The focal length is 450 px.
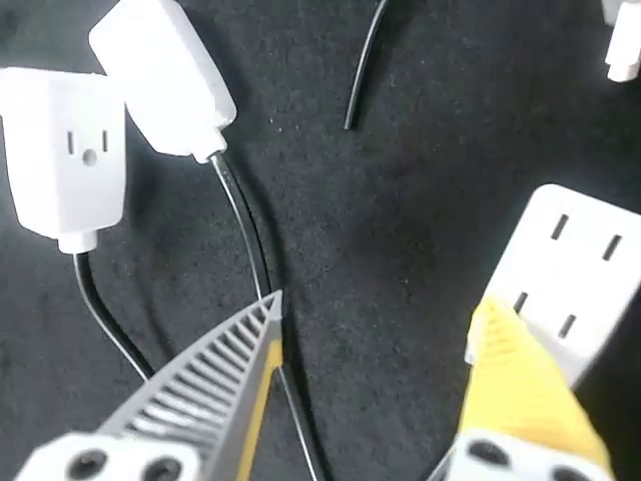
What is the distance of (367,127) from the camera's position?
14.4 centimetres

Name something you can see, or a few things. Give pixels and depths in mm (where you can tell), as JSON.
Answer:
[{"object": "black cable", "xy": [245, 225]}, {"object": "white multi-slot outlet block", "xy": [581, 261], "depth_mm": 121}, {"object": "black tabletop", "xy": [421, 150], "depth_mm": 140}, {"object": "single outlet socket", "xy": [65, 150], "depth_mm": 157}]

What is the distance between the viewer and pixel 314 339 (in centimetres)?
15.8

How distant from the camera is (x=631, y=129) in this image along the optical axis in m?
0.123

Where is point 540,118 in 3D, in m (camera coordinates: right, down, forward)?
(0.065, -0.033, 0.130)

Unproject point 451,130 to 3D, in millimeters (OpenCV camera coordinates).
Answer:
(42, -31, 137)

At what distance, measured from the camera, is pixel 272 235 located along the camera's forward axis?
0.517ft

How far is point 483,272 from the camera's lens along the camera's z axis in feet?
0.457

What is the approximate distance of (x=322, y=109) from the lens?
0.147 metres

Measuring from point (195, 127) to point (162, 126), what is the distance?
0.49 inches

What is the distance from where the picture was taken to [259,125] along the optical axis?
15.4 cm

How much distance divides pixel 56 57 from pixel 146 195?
0.221 feet

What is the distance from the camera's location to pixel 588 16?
0.402 ft

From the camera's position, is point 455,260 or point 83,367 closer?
point 455,260

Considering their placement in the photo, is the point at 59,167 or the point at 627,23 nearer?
the point at 627,23

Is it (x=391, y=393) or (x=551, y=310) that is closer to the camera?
(x=551, y=310)

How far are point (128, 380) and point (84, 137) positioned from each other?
99mm

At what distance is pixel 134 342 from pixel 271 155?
0.307 ft
